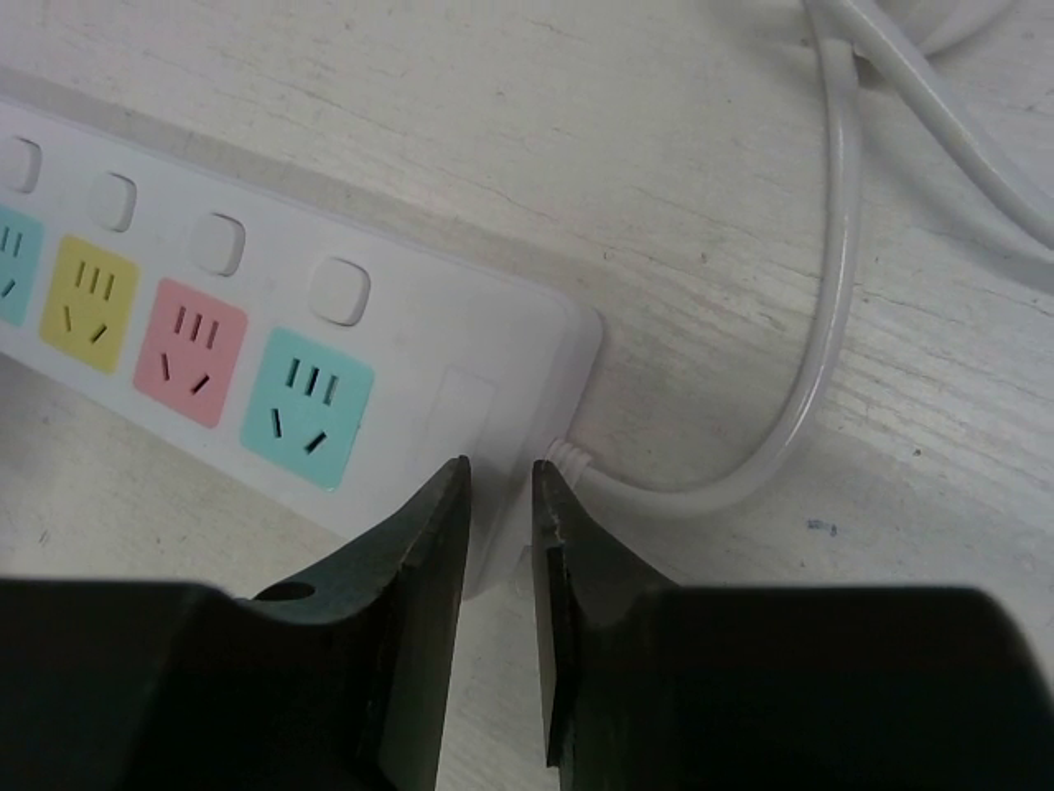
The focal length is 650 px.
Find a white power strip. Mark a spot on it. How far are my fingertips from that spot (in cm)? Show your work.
Where the fingertips would meet: at (500, 477), depth ~ 14.9 cm
White power strip: at (323, 358), depth ~ 16.5 cm
Ahead = object depth - fingertip depth = 16.5 - 14.9 = 1.6 cm
Right of the fingertips ~ -4.6 cm
Down from the fingertips ~ -2.9 cm
Total distance = sqrt(ahead**2 + right**2 + down**2) = sqrt(1.6**2 + (-4.6)**2 + (-2.9)**2) = 5.7 cm
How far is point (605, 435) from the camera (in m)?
0.171
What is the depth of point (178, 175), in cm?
18.0
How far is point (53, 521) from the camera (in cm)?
24.1
